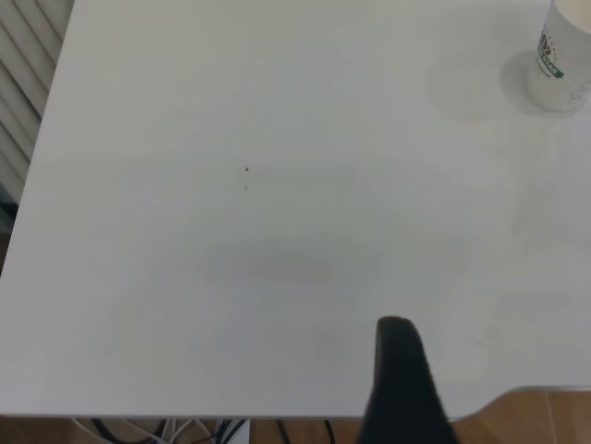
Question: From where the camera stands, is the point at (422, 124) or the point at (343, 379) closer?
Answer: point at (343, 379)

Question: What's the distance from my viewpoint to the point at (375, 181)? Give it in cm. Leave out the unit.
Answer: 53.1

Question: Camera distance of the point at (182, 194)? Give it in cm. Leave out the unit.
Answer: 52.3

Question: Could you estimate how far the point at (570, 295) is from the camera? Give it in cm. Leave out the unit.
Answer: 48.3

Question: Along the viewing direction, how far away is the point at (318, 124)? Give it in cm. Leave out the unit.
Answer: 56.0

